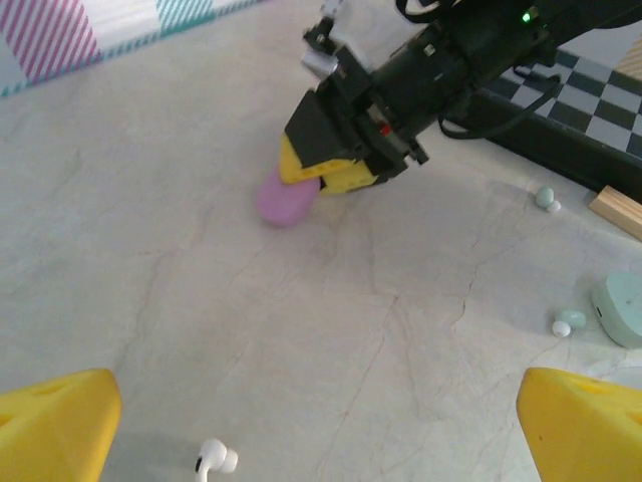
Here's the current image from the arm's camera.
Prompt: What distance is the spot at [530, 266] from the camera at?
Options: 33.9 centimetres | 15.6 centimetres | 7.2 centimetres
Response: 33.9 centimetres

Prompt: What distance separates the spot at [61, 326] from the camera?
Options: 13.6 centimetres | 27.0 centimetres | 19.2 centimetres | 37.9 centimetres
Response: 27.0 centimetres

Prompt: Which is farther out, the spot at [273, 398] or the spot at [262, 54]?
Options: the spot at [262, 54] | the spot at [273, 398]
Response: the spot at [262, 54]

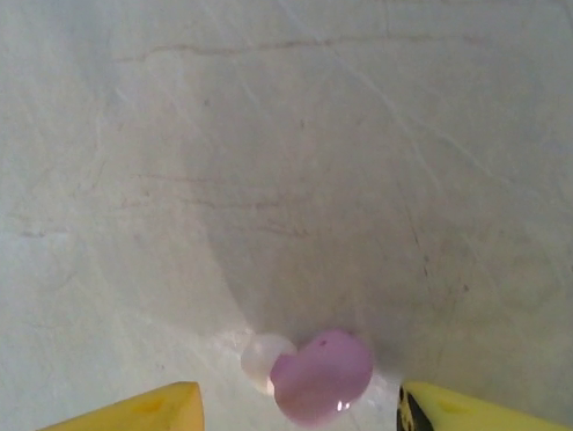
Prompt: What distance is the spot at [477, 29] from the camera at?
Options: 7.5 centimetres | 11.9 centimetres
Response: 7.5 centimetres

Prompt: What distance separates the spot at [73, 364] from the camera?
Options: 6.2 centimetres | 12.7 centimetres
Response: 12.7 centimetres

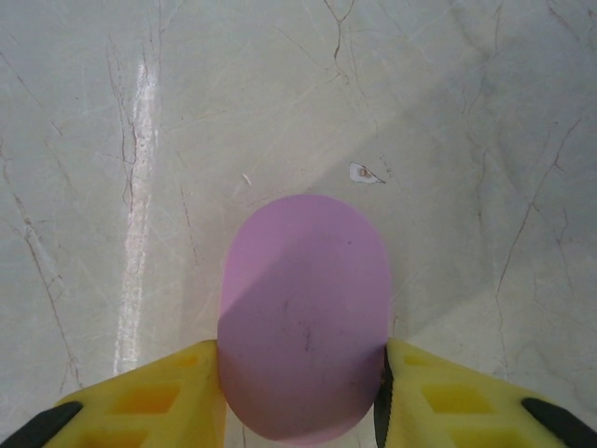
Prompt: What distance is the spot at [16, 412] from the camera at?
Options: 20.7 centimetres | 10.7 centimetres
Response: 10.7 centimetres

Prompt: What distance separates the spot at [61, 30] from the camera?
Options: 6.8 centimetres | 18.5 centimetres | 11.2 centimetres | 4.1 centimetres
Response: 11.2 centimetres

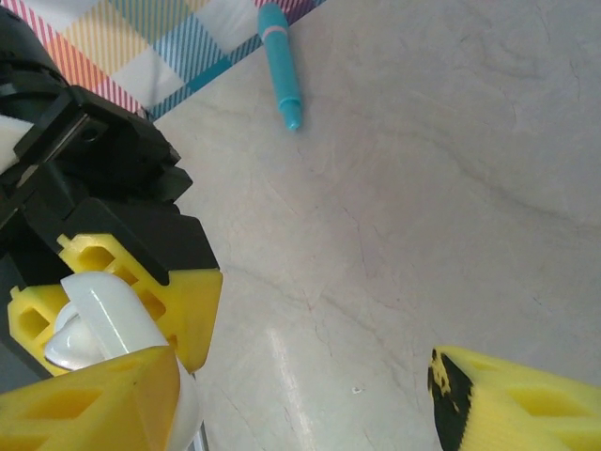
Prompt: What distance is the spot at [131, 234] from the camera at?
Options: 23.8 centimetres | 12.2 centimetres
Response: 12.2 centimetres

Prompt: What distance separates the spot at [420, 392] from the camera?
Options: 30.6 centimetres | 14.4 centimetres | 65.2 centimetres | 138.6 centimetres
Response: 30.6 centimetres

